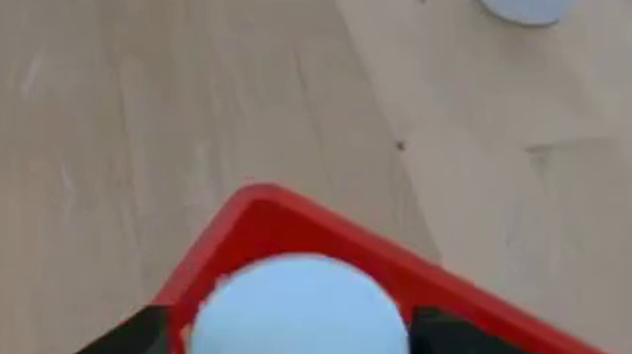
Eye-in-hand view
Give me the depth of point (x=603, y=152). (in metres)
0.245 metres.

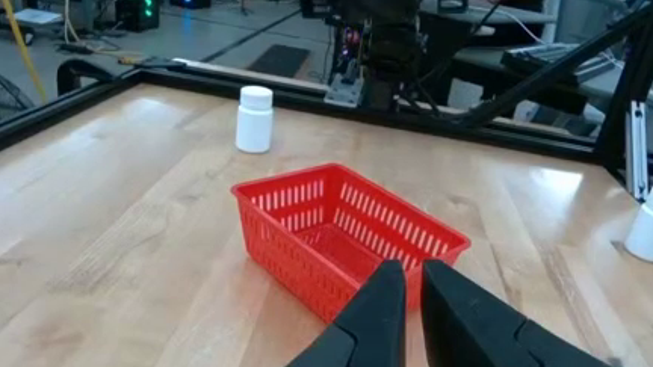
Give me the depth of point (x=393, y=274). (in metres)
0.096 metres.

